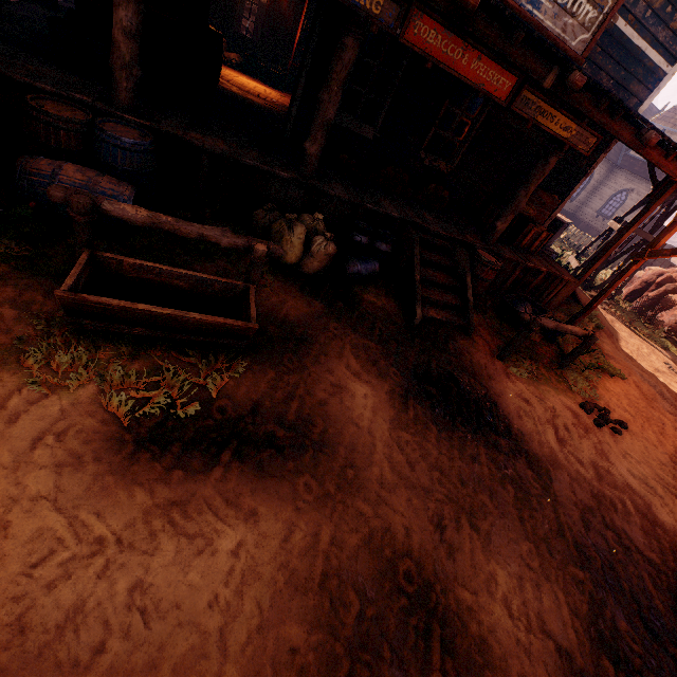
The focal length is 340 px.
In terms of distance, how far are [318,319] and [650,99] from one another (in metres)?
9.06

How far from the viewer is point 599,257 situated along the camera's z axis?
25.8 ft

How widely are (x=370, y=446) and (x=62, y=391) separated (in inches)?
102

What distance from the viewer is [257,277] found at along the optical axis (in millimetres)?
3619

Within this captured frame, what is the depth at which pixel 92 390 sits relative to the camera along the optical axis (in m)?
2.62

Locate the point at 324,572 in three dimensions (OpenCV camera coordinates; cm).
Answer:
(-10, 163, 236)

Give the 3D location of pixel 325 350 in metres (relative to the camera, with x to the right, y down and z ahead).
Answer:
(-0.16, 0.15, 4.11)

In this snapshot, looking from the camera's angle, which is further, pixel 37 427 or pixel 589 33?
pixel 589 33

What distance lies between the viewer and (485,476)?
3635 mm

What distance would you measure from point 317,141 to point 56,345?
4.20 metres

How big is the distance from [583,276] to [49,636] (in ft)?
33.4

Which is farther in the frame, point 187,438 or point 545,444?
point 545,444

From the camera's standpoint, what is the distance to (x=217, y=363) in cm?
330

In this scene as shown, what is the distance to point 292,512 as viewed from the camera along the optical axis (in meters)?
2.55

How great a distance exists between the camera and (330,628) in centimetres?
215

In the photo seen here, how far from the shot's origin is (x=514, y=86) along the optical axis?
486 cm

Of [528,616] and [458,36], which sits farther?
[458,36]

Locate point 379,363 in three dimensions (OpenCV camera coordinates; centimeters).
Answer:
(52, 32, 436)

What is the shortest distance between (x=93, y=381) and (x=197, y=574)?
1653mm

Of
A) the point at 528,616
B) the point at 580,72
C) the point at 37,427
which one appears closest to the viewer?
the point at 37,427

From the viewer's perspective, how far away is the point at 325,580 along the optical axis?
2.33m

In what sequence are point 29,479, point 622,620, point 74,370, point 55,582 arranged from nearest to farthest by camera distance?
point 55,582
point 29,479
point 74,370
point 622,620

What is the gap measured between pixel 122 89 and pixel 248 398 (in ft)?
13.5
